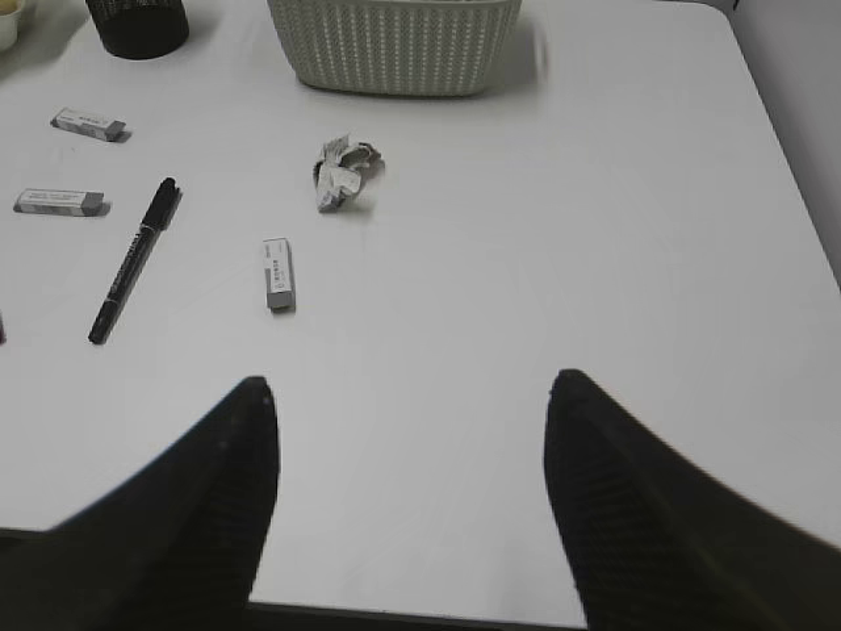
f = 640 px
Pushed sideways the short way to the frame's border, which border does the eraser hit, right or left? left
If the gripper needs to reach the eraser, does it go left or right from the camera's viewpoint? left
